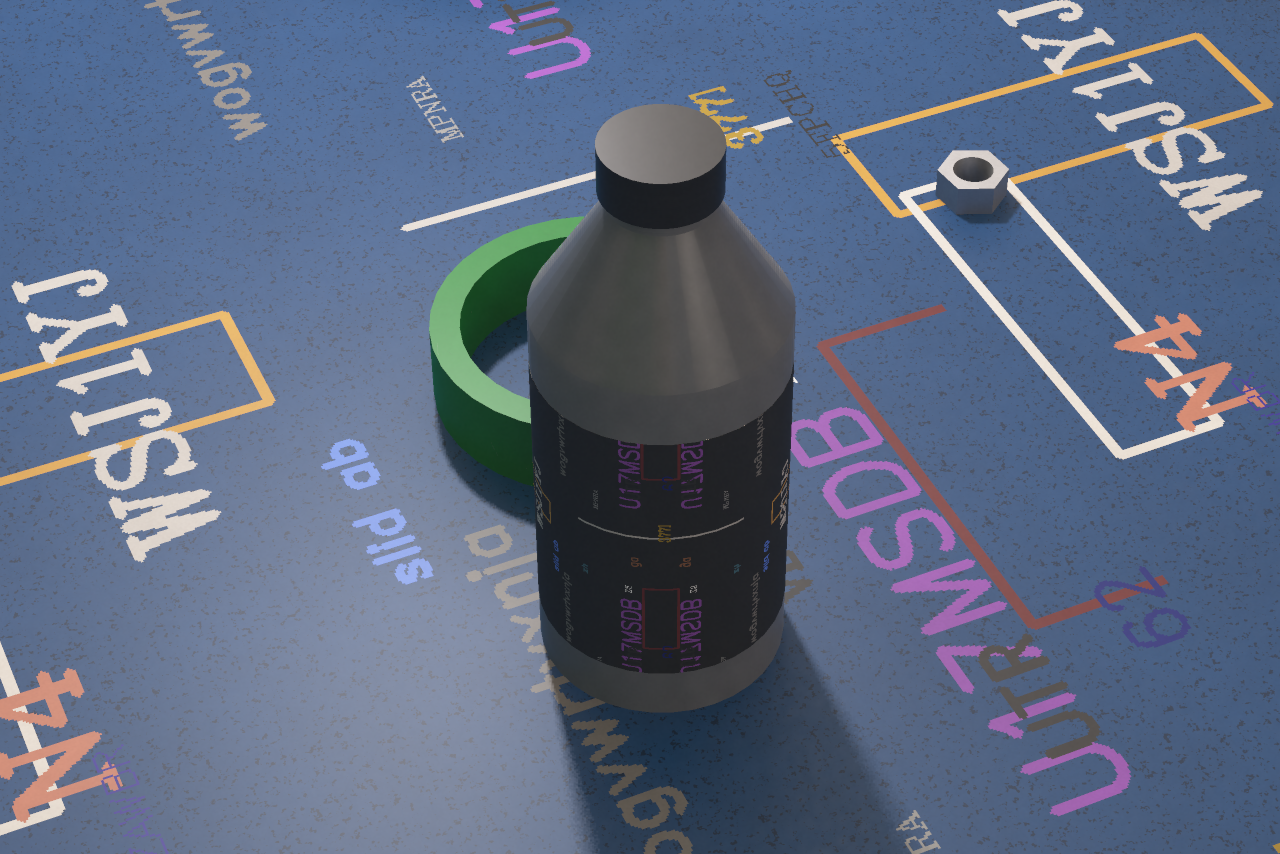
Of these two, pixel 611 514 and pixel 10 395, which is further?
pixel 10 395

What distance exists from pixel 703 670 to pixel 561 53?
0.957 ft

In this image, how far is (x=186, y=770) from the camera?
72.2 centimetres

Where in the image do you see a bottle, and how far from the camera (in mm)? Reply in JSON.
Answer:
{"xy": [661, 427], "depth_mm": 667}

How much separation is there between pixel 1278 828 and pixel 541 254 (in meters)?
0.275

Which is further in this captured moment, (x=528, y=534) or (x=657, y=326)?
(x=528, y=534)

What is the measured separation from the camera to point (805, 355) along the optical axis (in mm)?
836

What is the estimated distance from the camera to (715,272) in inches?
25.90

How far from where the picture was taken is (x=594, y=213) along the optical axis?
66.5cm

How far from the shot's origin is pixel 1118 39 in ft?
3.120

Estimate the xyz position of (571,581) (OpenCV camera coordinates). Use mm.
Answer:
(-17, 39, 715)

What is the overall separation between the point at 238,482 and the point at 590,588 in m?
0.135

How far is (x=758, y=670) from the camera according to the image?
74.2 cm

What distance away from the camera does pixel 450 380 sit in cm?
79.5

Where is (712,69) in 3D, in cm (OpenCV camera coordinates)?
(2.4, -11.8, 94.0)

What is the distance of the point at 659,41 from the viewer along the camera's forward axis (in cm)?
95.2

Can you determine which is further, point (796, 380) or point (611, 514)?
point (796, 380)

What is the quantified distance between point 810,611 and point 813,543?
2.6 cm
